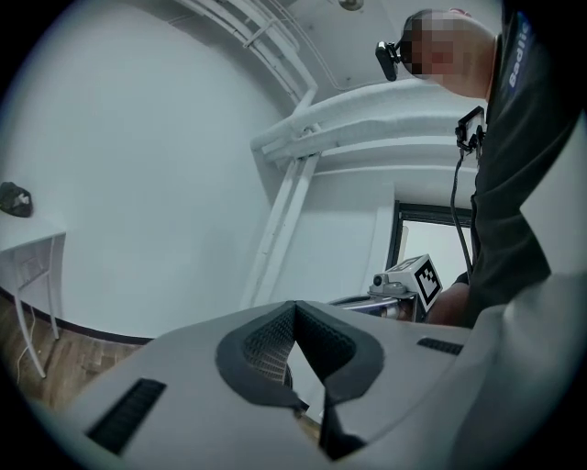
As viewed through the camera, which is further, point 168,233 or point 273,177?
point 273,177

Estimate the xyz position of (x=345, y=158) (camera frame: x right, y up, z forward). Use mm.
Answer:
(450, 679, 1100)

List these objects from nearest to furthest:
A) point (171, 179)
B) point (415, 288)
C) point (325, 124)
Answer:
point (415, 288) → point (171, 179) → point (325, 124)

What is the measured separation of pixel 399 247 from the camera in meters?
0.96

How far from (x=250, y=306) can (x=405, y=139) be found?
175.4 cm

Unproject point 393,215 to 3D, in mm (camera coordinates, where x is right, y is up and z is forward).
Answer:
(822, 162, 999)

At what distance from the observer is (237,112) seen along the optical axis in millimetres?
1033

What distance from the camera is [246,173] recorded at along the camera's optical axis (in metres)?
1.25

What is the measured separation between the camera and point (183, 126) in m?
0.74

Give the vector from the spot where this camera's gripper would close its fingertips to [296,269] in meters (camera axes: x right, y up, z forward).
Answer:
(0.009, -0.230, 0.998)

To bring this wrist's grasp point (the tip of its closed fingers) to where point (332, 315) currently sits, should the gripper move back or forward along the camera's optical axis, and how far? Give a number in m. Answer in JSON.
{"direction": "back", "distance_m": 0.029}

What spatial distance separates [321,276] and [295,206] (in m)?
0.57

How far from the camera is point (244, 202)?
128.6cm

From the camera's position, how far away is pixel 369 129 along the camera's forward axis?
72.0 cm

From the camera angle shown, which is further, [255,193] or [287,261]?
[255,193]

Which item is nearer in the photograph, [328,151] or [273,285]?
[273,285]

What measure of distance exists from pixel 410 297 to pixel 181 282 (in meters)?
1.37

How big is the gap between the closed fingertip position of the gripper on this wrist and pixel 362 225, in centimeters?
95.1

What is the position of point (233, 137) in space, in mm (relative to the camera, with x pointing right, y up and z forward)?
(-570, 912, 1076)

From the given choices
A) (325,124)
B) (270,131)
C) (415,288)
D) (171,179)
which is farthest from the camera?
(325,124)

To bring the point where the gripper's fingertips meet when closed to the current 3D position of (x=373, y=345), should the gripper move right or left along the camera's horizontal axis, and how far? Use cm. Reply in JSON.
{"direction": "right", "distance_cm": 2.9}

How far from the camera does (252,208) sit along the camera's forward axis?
4.489 feet

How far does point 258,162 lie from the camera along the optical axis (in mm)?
1327

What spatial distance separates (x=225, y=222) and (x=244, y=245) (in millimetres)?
308

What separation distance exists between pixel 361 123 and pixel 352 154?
0.31m

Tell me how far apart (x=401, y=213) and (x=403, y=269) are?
1142mm

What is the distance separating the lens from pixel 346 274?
0.88 meters
